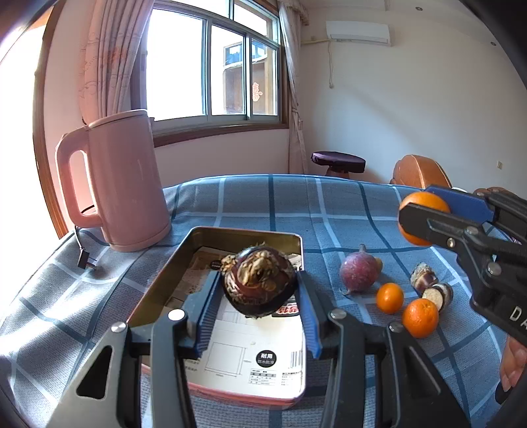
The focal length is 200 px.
- To get the dark wrinkled fruit near (259, 277) over to the tangerine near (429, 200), would it have to go right or left in the image?
[A] right
[B] left
- [A] right
- Compared with the tangerine, which side is the pink kettle on in the image, left or right?
[A] left
[B] right
- [A] left
- To get to the dark wrinkled fruit near (259, 277), must the purple fruit near (361, 268) move right or left in the picture?
[A] left
[B] right
- [A] left
- Does the dark wrinkled fruit near (259, 277) have a width above 6 cm?
[A] No
[B] Yes
- [A] No
- Relative to where the purple fruit near (361, 268) is, is the tangerine closer to the lens or farther from it?
[A] farther
[B] closer
- [B] closer
- Would carrying the tangerine to the pink kettle move it farther from the camera or closer to the camera?
[A] closer
[B] farther
- [B] farther
- How does the purple fruit near (361, 268) compare with the dark wrinkled fruit near (259, 277) in distance from the camera? Choose closer or farther.
[A] farther
[B] closer
- [A] farther
